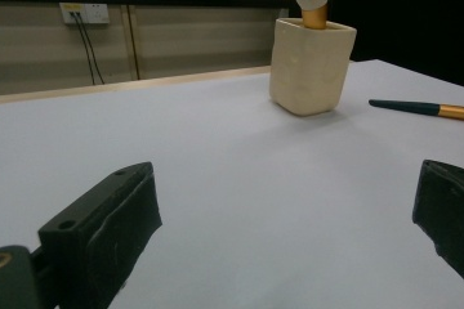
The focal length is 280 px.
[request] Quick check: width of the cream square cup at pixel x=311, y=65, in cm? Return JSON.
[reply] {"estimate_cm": 9.6}
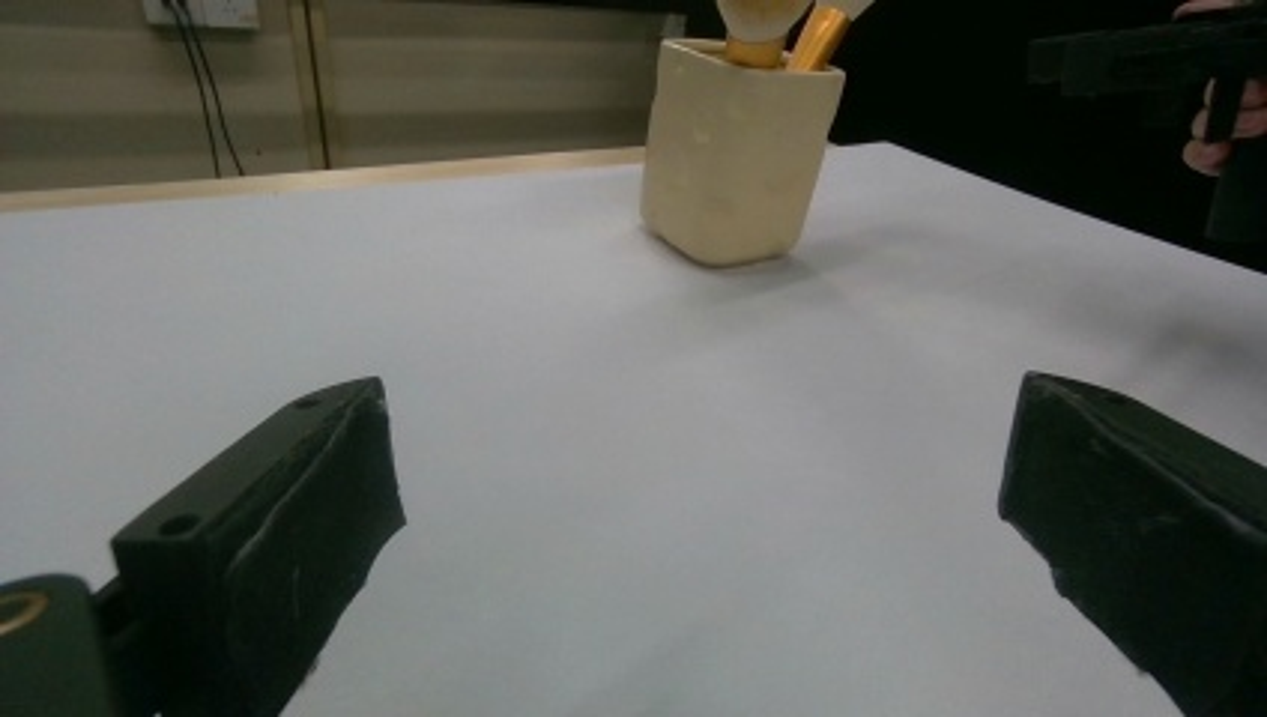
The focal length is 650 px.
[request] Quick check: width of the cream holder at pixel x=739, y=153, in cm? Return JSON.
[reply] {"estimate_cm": 10.0}
